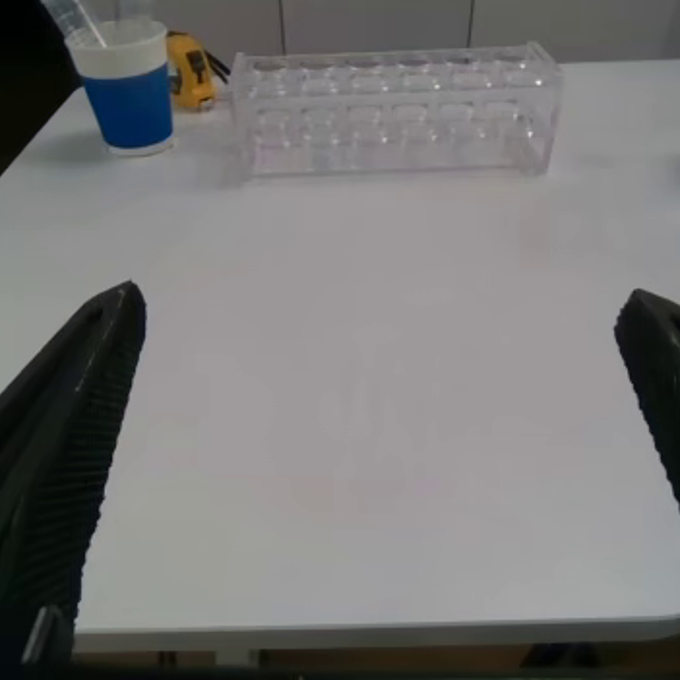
From the image, estimate how long the blue paper cup really is. I need it in centimeters. Roughly 10.1 centimetres.
